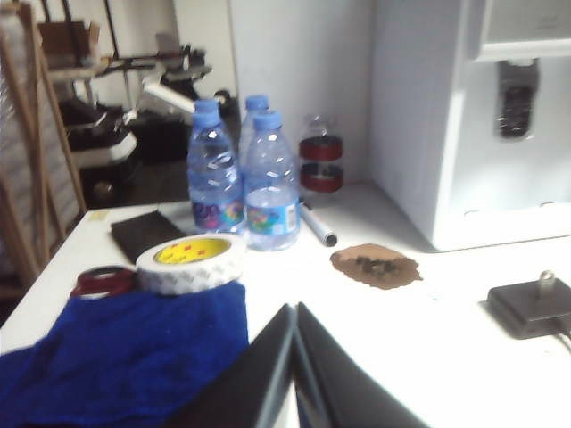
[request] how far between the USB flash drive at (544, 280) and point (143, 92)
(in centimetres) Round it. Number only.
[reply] 377
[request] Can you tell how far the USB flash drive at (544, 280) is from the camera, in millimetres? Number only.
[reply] 356
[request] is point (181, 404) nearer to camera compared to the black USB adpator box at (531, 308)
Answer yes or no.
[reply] Yes.
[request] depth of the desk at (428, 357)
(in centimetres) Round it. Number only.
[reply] 34
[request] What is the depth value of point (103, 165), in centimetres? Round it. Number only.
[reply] 245
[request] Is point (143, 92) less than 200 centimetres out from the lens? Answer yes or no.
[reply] No.
